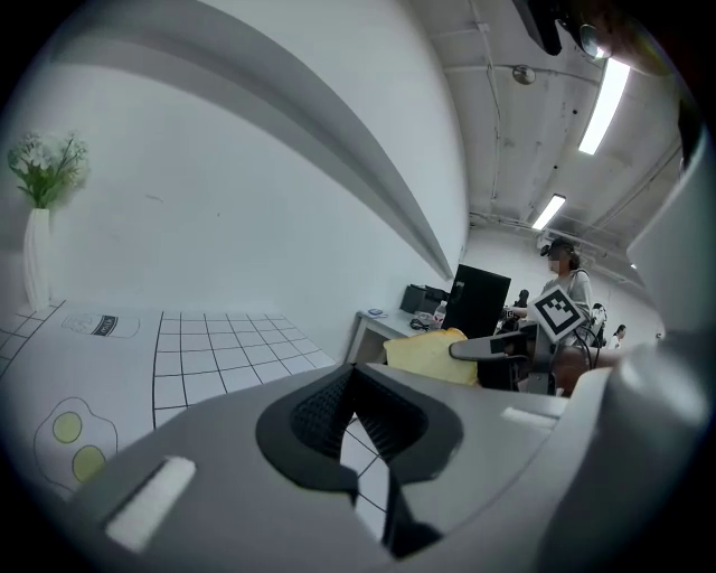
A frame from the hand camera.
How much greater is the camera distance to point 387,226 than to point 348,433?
Around 0.783 m.
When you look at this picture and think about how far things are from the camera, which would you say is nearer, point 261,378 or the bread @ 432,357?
The bread @ 432,357.
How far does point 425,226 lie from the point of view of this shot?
Around 1.210 m.
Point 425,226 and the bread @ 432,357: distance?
Around 1.199 m.
